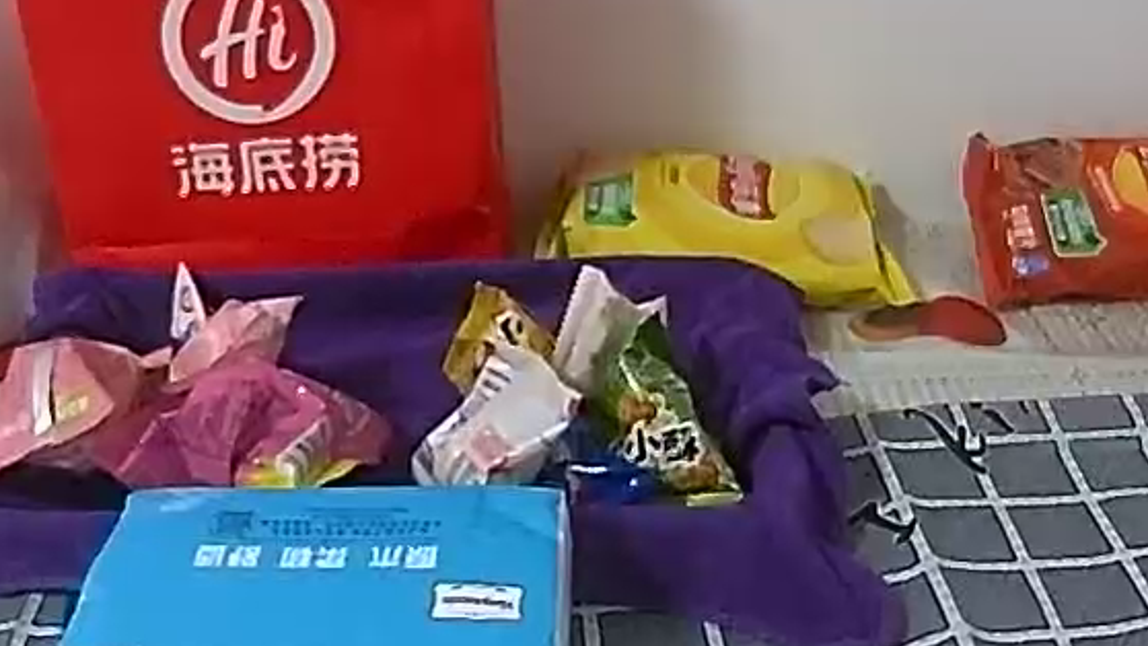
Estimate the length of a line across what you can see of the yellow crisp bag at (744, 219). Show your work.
True size ≈ 16.4 cm
Edges: (570, 188), (882, 245)
Apparent size = √((882 − 570)² + (245 − 188)²) = 317 px
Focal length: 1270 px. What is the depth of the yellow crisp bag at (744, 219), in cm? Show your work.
Depth = focal length × true size ÷ apparent size = 1270 × 16.4 ÷ 317 = 65.7 cm
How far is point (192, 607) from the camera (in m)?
0.38
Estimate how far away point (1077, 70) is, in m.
0.68
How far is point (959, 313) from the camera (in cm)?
63.2
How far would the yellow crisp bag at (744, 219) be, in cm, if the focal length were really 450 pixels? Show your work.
Depth = focal length × true size ÷ apparent size = 450 × 16.4 ÷ 317 = 23.3 cm
